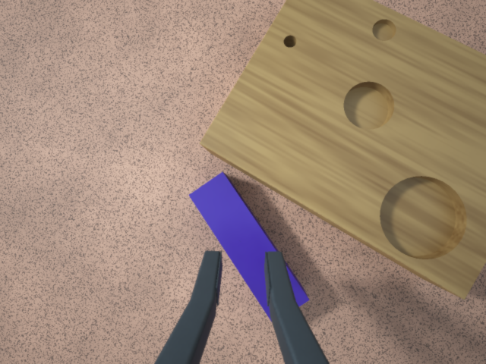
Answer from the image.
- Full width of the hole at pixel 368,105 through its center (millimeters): 32
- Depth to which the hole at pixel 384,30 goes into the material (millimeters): 4
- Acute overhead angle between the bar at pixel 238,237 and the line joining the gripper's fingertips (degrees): 55
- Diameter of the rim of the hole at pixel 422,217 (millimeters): 52
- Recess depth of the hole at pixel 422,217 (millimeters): 9
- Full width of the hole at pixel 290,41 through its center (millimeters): 9
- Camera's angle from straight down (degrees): 6
